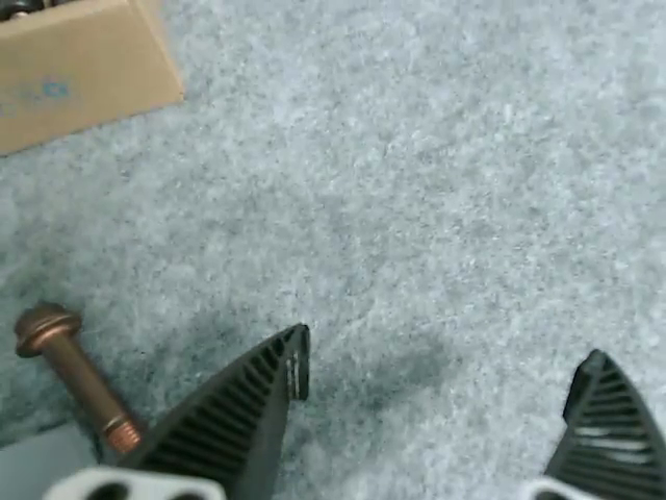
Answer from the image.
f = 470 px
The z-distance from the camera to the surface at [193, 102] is 18.3 cm.
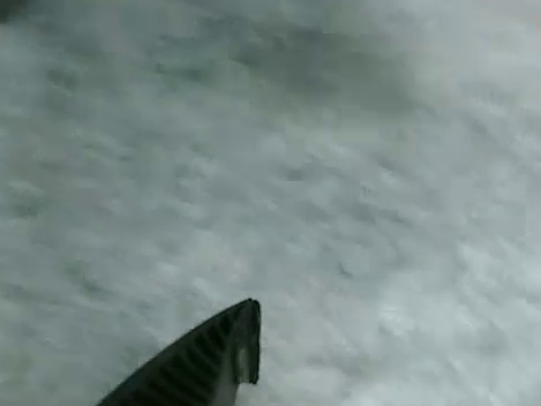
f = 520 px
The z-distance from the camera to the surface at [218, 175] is 20.8 cm.
